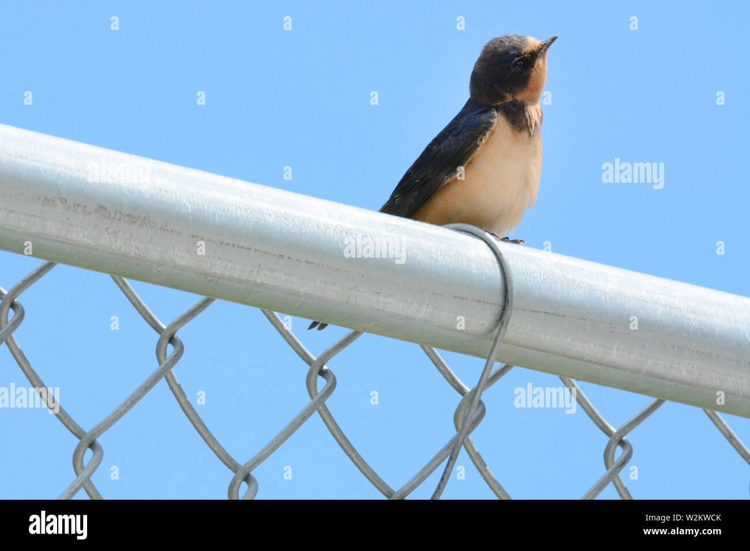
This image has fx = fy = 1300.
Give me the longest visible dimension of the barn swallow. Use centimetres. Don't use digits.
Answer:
Fifteen centimetres
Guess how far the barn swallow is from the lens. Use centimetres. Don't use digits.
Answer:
Fifty-two centimetres
